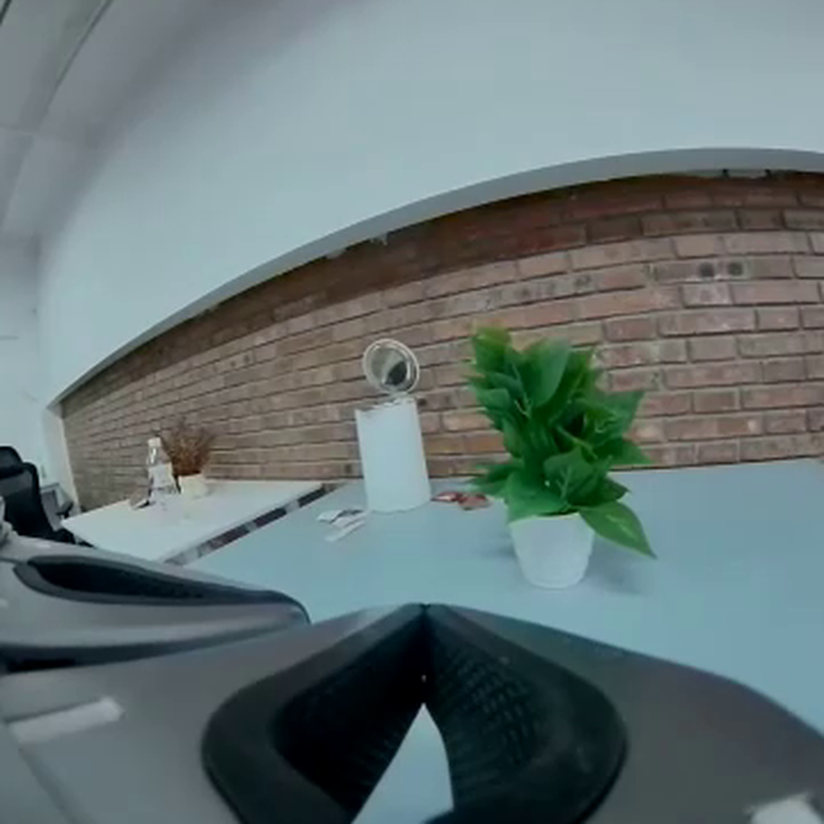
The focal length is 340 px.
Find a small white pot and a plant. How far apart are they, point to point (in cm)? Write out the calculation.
Small white pot: at (550, 545), depth ≈ 33.6 cm
Plant: at (188, 445), depth ≈ 96.1 cm
Gap in the image plane ≈ 87.5 cm
Depth gap = 96.1 - 33.6 = 62.5 cm
Straight-line distance = √(gap in the image plane² + depth gap²) = √(87.5² + 62.5²) = 107.5 cm
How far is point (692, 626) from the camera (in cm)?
24.3
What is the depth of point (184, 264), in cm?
98.6
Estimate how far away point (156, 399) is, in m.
1.378
